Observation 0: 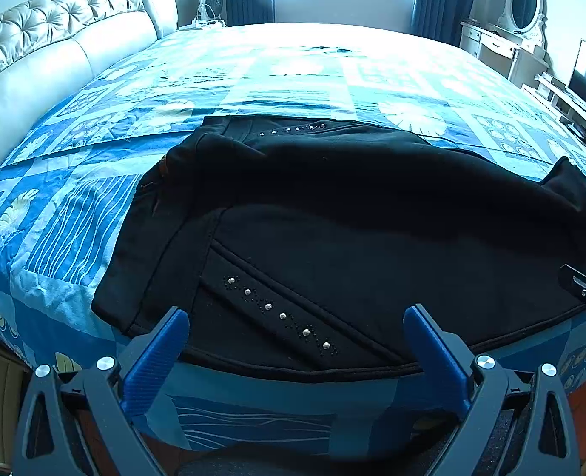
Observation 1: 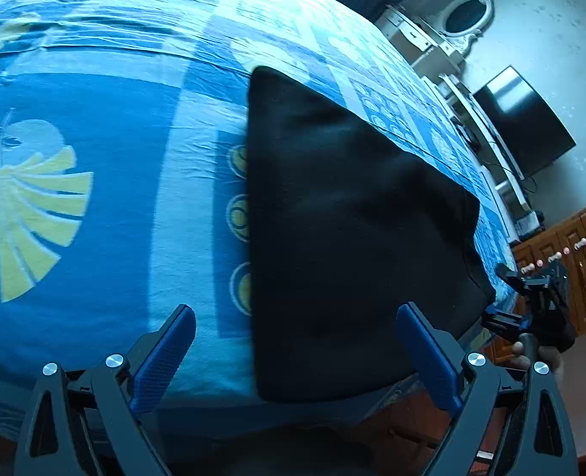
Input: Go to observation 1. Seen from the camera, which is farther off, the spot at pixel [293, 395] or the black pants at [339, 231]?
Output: From the camera's viewpoint, the farther of the spot at pixel [293, 395] and the black pants at [339, 231] is the black pants at [339, 231].
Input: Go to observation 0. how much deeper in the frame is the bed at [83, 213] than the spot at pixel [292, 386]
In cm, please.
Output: The bed at [83, 213] is more remote from the camera than the spot at pixel [292, 386] by 9.4 cm.
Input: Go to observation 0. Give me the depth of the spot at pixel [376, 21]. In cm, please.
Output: The spot at pixel [376, 21] sits 204.9 cm from the camera.
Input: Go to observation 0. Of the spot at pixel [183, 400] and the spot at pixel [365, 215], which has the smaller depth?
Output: From the camera's viewpoint, the closer of the spot at pixel [183, 400] and the spot at pixel [365, 215] is the spot at pixel [183, 400].
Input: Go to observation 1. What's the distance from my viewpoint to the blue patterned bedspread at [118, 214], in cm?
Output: The blue patterned bedspread at [118, 214] sits 13.1 cm from the camera.
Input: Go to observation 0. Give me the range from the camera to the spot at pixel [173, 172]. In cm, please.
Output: The depth of the spot at pixel [173, 172] is 24.6 cm.
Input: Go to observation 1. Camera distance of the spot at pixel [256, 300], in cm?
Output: The depth of the spot at pixel [256, 300] is 14.8 cm.
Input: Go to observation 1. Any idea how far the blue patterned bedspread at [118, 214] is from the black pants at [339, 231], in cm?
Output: The direct distance between the blue patterned bedspread at [118, 214] and the black pants at [339, 231] works out to 15.0 cm.
